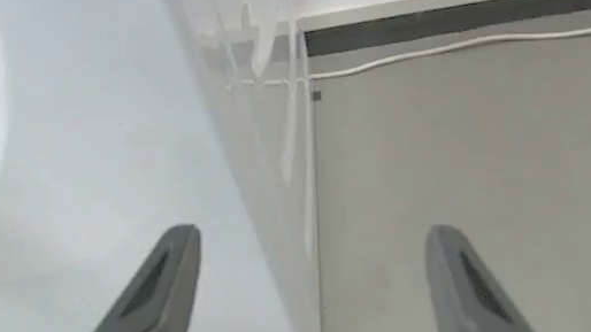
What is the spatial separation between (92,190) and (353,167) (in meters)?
0.43

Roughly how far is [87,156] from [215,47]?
0.274ft

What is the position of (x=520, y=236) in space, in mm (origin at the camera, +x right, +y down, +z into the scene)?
(229, 72, 571)

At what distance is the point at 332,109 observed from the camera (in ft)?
2.55

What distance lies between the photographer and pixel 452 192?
2.062ft

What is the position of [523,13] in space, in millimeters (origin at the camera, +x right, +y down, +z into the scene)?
(315, -212, 794)

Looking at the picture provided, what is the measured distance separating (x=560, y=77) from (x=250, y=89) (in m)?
0.53

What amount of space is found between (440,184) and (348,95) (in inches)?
8.32

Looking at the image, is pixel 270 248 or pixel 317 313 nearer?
pixel 270 248

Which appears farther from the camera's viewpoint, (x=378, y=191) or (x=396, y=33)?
(x=396, y=33)

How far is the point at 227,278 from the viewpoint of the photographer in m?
0.35

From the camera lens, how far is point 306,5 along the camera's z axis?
809 millimetres

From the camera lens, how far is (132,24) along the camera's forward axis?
0.759ft

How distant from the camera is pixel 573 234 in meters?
0.56

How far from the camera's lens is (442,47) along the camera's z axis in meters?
0.81

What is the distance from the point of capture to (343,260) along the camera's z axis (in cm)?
59.6

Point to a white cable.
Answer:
(544, 33)

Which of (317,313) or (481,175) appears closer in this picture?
(317,313)
